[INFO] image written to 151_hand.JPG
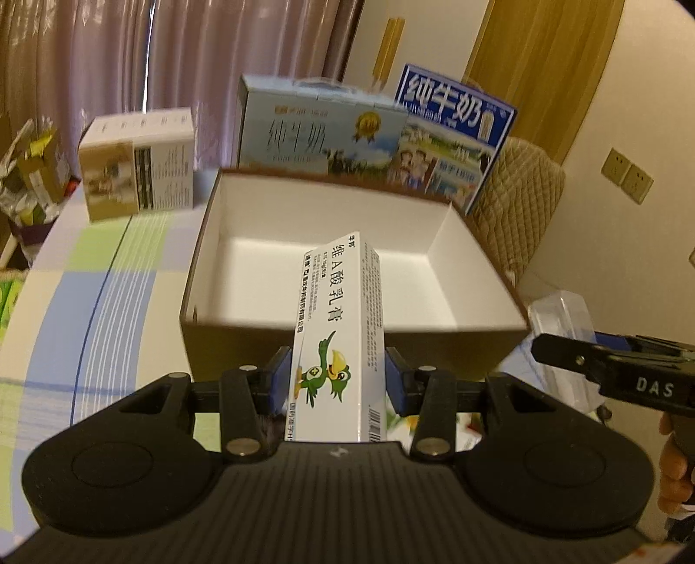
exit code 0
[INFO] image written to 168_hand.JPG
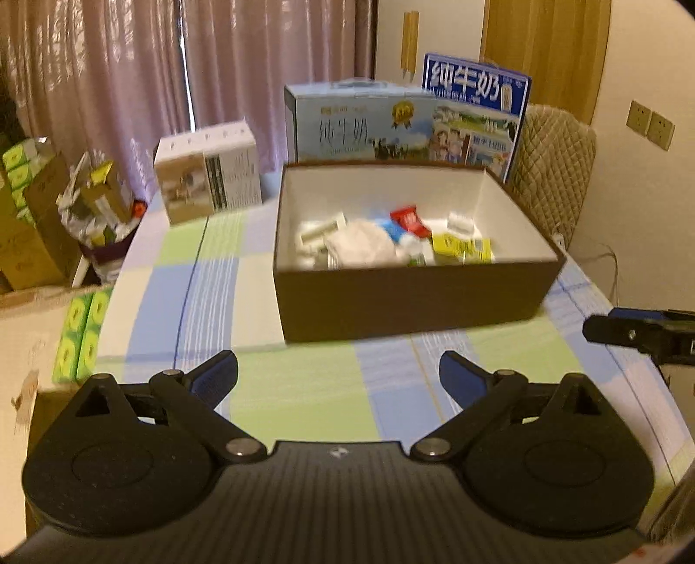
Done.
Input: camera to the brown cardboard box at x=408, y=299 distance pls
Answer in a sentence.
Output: The depth is 33.8 cm.
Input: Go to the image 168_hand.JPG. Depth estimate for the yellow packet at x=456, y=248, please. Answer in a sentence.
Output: I'd estimate 49.5 cm.
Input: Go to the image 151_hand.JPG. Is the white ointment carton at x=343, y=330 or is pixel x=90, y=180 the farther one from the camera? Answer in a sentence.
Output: I think pixel x=90, y=180.
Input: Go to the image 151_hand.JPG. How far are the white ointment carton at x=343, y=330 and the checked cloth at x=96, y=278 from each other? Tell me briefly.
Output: Around 38.2 cm, point to point.
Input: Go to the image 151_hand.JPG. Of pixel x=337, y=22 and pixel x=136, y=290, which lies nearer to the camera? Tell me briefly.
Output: Closer: pixel x=136, y=290
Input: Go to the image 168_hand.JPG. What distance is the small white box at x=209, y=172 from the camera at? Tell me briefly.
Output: Maybe 50.3 cm.
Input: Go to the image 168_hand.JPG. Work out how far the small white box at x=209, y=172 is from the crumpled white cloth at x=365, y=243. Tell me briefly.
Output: Estimated: 30.5 cm.
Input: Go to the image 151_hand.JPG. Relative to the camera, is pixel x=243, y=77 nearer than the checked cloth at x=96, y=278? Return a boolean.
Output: False
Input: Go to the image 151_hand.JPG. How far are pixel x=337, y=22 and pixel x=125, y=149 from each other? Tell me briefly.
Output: Somewhere around 118.3 cm.
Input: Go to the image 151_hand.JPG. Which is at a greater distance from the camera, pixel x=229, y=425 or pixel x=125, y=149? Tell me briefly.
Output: Pixel x=125, y=149, by depth.
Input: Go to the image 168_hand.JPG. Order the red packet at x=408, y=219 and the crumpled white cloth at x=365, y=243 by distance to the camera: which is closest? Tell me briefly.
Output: The crumpled white cloth, I think.
